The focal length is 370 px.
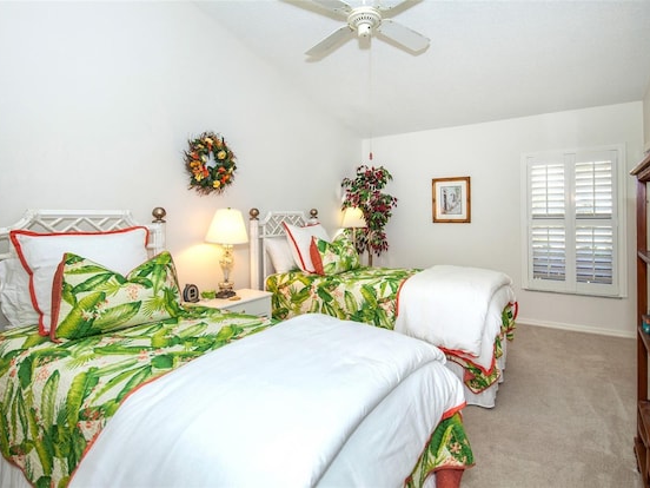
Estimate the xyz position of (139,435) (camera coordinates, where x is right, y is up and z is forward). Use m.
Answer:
(-0.50, -0.51, 1.01)

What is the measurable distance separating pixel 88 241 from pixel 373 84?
3153 mm

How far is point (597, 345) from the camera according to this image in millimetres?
3571

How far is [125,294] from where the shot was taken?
185cm

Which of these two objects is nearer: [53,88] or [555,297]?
[53,88]

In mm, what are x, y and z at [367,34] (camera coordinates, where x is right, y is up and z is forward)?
(269, 1298, 2277)

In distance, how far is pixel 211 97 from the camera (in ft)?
10.8

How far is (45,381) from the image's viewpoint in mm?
1410

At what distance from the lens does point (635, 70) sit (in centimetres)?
324

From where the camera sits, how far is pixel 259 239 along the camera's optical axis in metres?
3.75

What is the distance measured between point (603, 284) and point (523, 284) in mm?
793

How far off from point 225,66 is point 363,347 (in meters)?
3.02

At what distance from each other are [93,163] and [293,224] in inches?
81.4

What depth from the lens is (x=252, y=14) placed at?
3.17m

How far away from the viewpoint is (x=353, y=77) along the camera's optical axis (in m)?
3.91

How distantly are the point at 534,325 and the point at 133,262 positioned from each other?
14.0 feet

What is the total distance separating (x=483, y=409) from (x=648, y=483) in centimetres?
95

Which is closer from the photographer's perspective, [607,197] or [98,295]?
[98,295]

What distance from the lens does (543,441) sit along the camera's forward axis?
6.82 feet

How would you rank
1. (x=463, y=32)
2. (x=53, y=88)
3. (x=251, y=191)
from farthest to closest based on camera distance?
(x=251, y=191), (x=463, y=32), (x=53, y=88)

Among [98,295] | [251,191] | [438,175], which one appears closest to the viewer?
[98,295]

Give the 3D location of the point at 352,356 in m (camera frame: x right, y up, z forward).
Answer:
(0.10, -0.41, 1.33)
